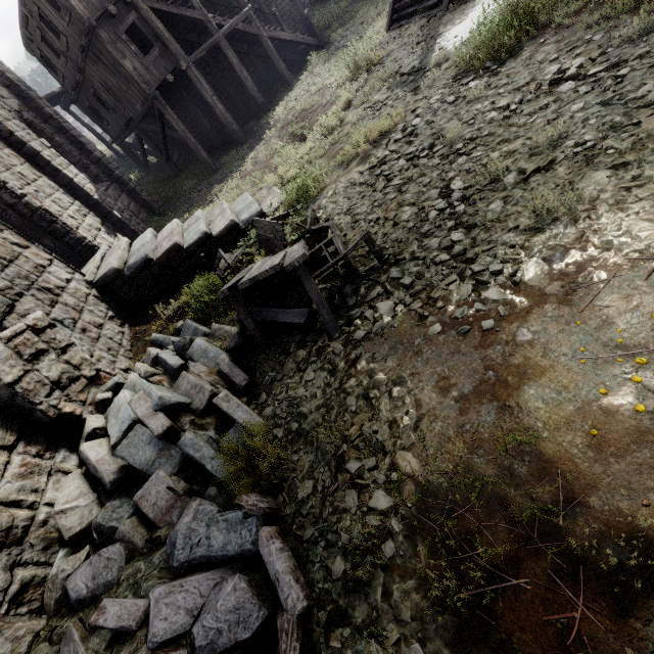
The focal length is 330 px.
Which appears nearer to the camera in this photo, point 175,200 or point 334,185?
point 334,185

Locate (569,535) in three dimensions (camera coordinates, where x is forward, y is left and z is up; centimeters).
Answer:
(214, -159, -137)

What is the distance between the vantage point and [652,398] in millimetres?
2297

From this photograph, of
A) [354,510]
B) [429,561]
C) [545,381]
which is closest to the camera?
[429,561]

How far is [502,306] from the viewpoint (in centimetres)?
335

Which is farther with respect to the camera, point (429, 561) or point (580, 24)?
point (580, 24)

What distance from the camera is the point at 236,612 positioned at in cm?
261

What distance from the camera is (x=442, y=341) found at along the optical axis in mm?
3510

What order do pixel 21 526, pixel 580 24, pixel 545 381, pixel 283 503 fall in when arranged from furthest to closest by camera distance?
pixel 580 24, pixel 21 526, pixel 283 503, pixel 545 381

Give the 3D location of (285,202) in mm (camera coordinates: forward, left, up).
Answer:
(8617, 1091, 3272)

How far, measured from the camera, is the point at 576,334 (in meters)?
2.80

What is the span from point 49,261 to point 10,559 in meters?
6.28

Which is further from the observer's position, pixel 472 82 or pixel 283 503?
pixel 472 82

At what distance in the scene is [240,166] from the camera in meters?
15.4

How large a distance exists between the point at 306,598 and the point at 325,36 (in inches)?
1108

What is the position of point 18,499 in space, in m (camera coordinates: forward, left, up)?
(3.92, 3.70, -2.07)

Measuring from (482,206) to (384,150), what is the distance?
11.6 ft

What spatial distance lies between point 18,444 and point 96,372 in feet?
4.91

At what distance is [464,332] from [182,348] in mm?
4596

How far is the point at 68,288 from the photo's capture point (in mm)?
7281

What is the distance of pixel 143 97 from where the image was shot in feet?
50.3

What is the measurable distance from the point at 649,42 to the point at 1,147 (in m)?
14.3

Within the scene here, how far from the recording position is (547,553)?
215 centimetres
